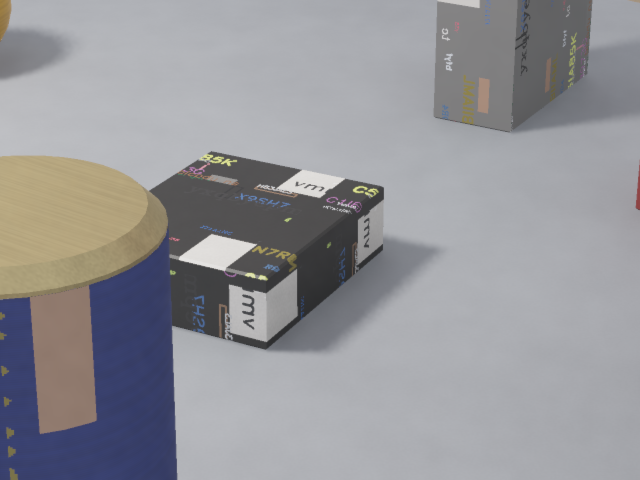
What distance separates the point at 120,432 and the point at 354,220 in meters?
0.254

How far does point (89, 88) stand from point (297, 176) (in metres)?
0.193

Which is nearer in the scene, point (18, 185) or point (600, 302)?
point (18, 185)

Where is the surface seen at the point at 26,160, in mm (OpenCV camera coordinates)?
(-65, -18, 389)

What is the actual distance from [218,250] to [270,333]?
33 mm

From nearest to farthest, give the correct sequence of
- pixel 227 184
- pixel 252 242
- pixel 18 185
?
pixel 18 185 → pixel 252 242 → pixel 227 184

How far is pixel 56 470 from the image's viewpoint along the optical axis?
356 mm

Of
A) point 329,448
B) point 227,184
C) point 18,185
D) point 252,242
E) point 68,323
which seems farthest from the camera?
point 227,184

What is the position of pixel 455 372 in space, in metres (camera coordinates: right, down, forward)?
(0.043, 0.042, 0.553)

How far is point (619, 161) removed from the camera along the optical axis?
714 mm

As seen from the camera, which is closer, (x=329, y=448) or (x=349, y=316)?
(x=329, y=448)

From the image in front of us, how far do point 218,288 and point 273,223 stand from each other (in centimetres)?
3.9

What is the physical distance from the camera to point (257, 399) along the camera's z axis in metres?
0.537

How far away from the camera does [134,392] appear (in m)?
0.361

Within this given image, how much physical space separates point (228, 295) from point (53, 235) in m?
0.214

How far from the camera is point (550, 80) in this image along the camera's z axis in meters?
0.770

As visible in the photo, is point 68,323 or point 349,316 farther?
point 349,316

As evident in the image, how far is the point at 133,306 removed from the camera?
13.94 inches

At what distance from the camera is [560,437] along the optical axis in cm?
51.7

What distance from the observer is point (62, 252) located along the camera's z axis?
0.345 m

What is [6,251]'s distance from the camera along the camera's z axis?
1.133 feet

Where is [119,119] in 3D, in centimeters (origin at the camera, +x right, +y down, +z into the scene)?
(-8.6, -5.2, 75.5)

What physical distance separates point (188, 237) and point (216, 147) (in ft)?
0.489
